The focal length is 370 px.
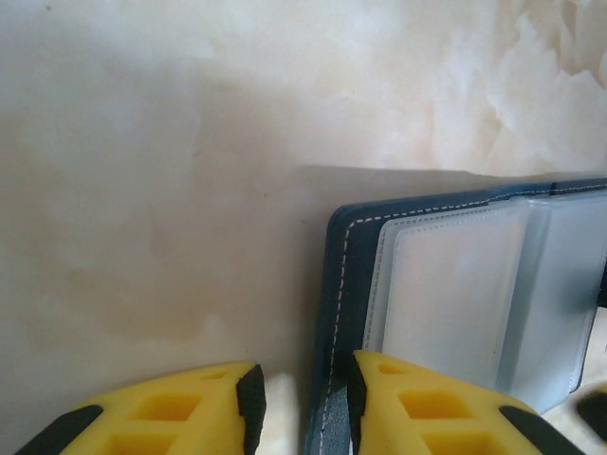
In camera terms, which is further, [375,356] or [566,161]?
[566,161]

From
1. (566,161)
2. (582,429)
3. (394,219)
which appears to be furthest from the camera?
(582,429)

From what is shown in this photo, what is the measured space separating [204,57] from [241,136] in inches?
0.61

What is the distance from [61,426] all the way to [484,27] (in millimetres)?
130

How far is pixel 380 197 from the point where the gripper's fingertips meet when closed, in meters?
0.05

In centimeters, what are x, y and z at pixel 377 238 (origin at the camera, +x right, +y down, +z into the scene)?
(2.0, 0.2, 9.1)

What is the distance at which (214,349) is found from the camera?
3.25 inches

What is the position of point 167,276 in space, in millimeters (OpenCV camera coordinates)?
(-25, 9, 73)

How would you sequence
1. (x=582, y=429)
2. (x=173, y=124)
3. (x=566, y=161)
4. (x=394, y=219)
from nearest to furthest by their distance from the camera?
(x=173, y=124), (x=394, y=219), (x=566, y=161), (x=582, y=429)

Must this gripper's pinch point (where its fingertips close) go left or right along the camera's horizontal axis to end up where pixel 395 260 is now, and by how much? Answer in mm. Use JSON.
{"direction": "right", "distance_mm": 25}

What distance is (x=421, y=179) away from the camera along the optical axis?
10.3 centimetres

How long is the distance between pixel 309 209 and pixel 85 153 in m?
0.05

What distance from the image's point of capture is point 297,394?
99 millimetres

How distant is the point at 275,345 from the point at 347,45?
7.1 centimetres

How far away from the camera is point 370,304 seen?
0.314 feet

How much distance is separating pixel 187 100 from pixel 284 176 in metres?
0.03

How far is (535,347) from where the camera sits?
152 mm

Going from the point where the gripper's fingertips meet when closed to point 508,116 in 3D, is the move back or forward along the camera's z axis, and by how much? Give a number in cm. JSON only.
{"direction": "forward", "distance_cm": 2.2}

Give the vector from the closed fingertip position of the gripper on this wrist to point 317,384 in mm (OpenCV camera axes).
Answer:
(4, 4, 0)

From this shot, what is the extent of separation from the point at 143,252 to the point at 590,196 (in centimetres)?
16.4

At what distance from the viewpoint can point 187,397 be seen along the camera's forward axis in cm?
7.1

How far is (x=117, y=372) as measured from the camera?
0.07 metres

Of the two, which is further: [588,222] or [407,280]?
[588,222]

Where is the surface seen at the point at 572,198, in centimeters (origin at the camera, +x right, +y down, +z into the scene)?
(10.4, -1.2, 14.0)

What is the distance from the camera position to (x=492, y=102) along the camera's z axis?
0.11 m

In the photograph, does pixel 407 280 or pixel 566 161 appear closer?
pixel 407 280

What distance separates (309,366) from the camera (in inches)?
3.87
